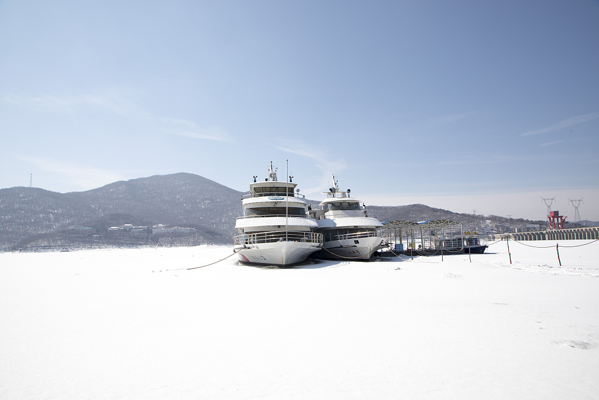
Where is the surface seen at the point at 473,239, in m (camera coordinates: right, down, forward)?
(23.01, 5.26, 37.91)

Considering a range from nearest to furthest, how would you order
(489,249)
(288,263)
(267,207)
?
(288,263)
(267,207)
(489,249)

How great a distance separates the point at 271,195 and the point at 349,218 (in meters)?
8.10

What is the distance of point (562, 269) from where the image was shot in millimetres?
17875

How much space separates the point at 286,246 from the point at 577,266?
66.3ft

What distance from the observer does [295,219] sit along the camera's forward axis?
957 inches

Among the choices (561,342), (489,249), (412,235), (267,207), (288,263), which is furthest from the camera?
(489,249)

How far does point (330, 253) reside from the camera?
1134 inches

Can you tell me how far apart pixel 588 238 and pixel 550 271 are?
8609 centimetres

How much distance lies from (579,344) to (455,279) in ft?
30.6

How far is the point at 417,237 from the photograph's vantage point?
44.1 m

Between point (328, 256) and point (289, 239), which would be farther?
point (328, 256)

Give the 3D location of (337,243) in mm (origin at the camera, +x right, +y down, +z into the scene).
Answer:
(3724, 4264, 27859)

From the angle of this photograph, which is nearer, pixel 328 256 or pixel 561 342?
pixel 561 342

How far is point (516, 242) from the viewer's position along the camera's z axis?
250 ft

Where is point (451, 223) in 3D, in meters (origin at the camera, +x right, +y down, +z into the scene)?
(17.86, 2.75, 33.72)

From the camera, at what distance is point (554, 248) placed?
4512 cm

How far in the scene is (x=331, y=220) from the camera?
2862 centimetres

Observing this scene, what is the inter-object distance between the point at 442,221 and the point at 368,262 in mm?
13497

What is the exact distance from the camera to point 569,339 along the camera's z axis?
6.21m

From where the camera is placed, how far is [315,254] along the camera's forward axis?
31.7m

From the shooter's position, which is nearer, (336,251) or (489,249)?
(336,251)

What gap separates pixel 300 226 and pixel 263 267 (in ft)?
15.0
